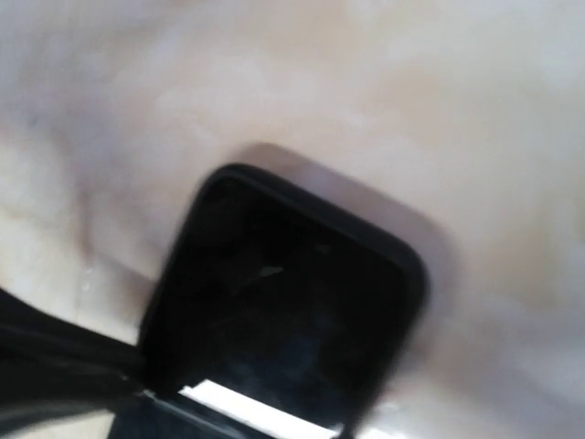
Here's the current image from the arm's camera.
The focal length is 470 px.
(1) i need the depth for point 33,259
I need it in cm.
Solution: about 20.7 centimeters
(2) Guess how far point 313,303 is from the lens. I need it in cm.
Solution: about 12.2 centimeters
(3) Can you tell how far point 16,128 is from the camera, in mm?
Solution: about 219 millimeters
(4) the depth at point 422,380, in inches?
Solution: about 4.7 inches
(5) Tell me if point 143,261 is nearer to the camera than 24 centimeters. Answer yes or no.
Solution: yes
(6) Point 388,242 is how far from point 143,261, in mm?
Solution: about 96 millimeters
